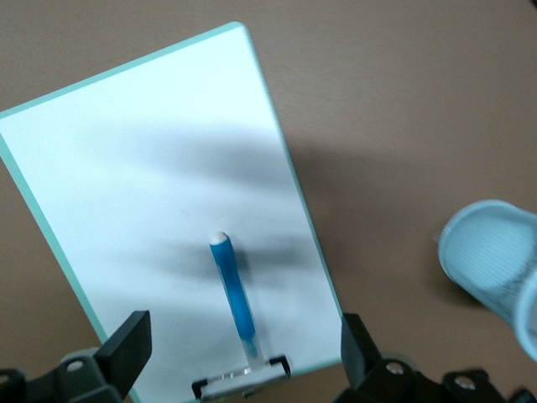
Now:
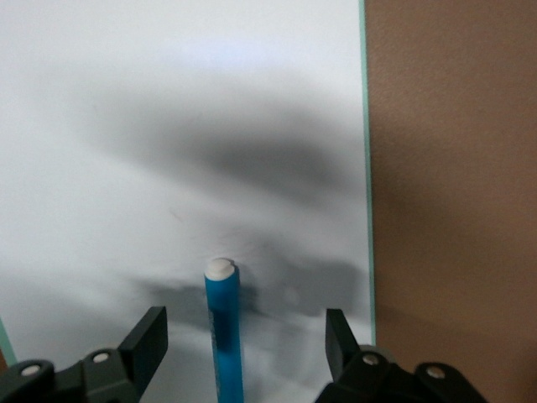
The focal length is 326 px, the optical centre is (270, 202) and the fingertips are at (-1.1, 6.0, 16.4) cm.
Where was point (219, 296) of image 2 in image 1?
[220, 255]
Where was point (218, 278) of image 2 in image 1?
[217, 243]
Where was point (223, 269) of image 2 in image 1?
[219, 238]
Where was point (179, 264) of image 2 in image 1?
[192, 240]
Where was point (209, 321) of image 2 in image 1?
[218, 270]
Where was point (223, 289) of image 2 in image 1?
[222, 250]
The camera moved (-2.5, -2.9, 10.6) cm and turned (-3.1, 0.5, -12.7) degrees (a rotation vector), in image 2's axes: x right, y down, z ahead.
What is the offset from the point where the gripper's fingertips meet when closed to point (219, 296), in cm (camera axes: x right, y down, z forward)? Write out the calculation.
Same point in image 1: (220, 255)
Lens distortion: small
Without the rotation = (220, 255) rotated by (3.1, -0.5, 12.7) degrees = (209, 225)
Parallax in y = 225 - 296 = -71 px
Pixels from centre = 225 - 202 = 23 px
Depth = (focal length * move down - pixels from centre * move ahead) / parallax = (326 * (-2.9) - 23 * 10.6) / (-71) = (-945.4 - 243.8) / (-71) = -1189.2 / (-71) = 16.7 cm
Right of the camera = (x - centre x) * depth / focal length = (219 - 270) * 16.7 / 326 = -2.6 cm
Down from the camera = (y - centre y) * depth / focal length = (296 - 202) * 16.7 / 326 = 4.8 cm
Offset = (right, down, depth) - fingertips = (-2.6, 4.8, 16.7) - (-1.1, 6.0, 16.4) = (-1.5, -1.2, 0.3) cm
Between the fingers? maybe
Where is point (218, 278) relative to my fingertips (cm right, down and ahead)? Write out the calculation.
Same point in image 1: (217, 243)
Lens distortion: small
Without the rotation = (217, 243) rotated by (3.1, -0.5, 12.7) degrees = (209, 212)
Parallax in y = 212 - 278 = -66 px
Pixels from centre = 212 - 202 = 10 px
Depth = (focal length * move down - pixels from centre * move ahead) / parallax = (326 * (-2.9) - 10 * 10.6) / (-66) = (-945.4 - 106) / (-66) = -1051.4 / (-66) = 15.9 cm
Right of the camera = (x - centre x) * depth / focal length = (218 - 270) * 15.9 / 326 = -2.5 cm
Down from the camera = (y - centre y) * depth / focal length = (278 - 202) * 15.9 / 326 = 3.7 cm
Offset = (right, down, depth) - fingertips = (-2.5, 3.7, 15.9) - (-1.1, 6.0, 16.4) = (-1.4, -2.3, -0.5) cm
Between the fingers? no
